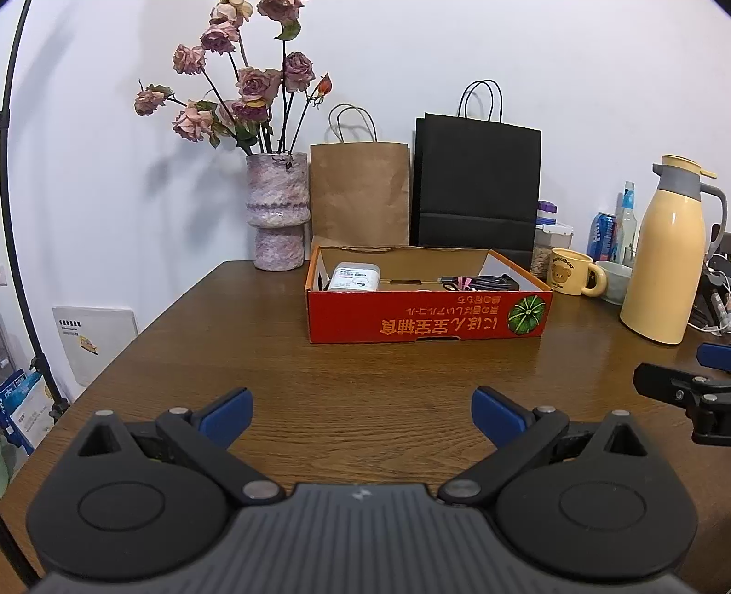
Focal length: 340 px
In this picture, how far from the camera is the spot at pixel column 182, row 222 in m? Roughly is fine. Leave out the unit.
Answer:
0.78
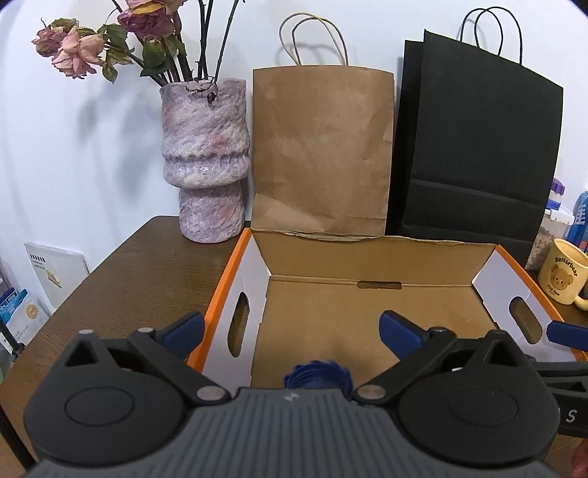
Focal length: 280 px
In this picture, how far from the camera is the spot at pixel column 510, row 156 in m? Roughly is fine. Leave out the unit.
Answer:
0.28
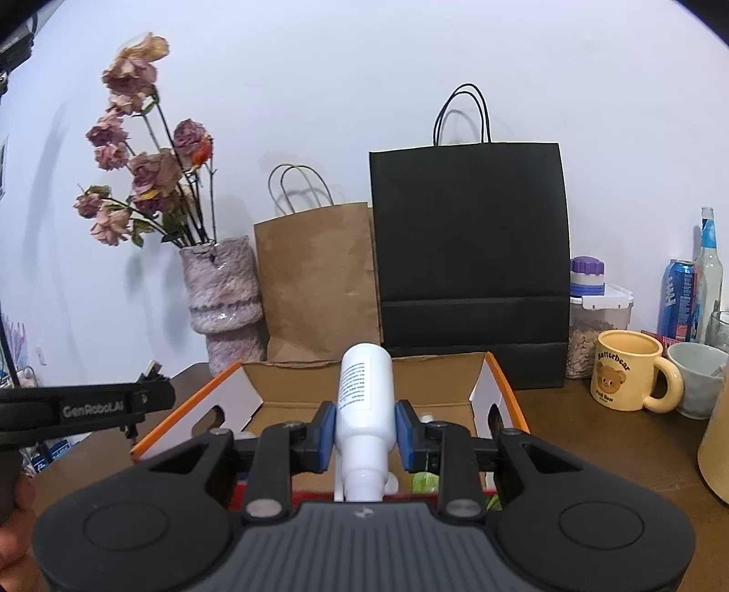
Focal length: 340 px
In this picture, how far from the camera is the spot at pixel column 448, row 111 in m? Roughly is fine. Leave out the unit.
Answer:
0.46
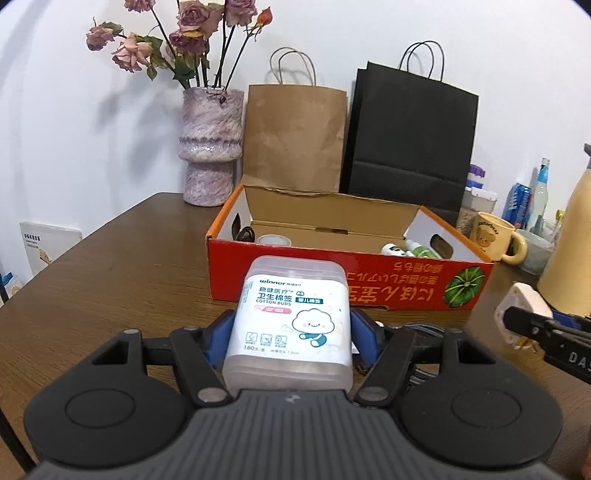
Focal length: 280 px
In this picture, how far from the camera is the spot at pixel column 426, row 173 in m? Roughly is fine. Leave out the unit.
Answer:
0.50
